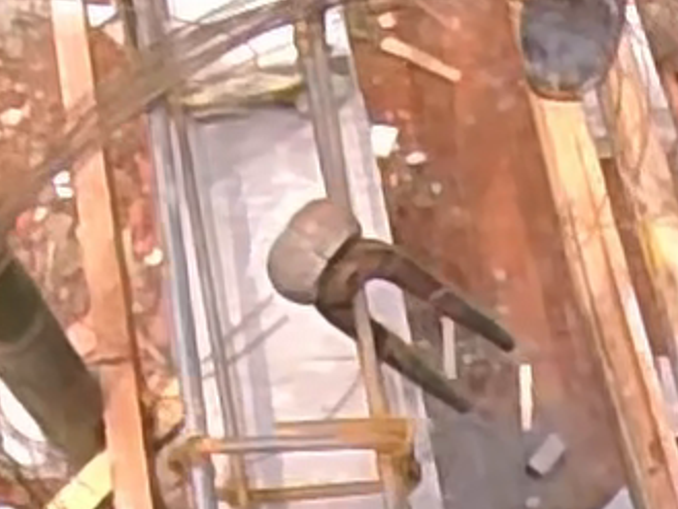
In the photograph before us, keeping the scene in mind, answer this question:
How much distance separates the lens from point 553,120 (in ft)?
4.705

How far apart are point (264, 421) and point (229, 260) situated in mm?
76

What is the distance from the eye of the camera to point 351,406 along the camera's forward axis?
2.103ft

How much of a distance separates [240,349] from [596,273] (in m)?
0.760

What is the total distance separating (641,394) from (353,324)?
81.7 centimetres

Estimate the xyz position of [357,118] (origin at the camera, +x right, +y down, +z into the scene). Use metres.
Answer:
(0.009, -0.066, 0.718)

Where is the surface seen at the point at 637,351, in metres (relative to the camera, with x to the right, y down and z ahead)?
(0.273, 0.088, 1.339)

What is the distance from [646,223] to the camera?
4.522ft

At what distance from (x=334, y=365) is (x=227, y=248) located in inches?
3.03

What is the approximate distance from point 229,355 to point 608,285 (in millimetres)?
756

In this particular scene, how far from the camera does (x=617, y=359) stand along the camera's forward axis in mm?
1352

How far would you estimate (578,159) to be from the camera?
4.661 feet

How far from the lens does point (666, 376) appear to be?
132.4cm

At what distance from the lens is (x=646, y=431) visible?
1321 mm

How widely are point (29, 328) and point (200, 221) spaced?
52.4 centimetres

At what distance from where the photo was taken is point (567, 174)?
55.90 inches

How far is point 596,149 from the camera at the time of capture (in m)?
1.418

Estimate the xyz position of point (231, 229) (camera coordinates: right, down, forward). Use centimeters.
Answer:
(-5.0, -1.1, 69.3)
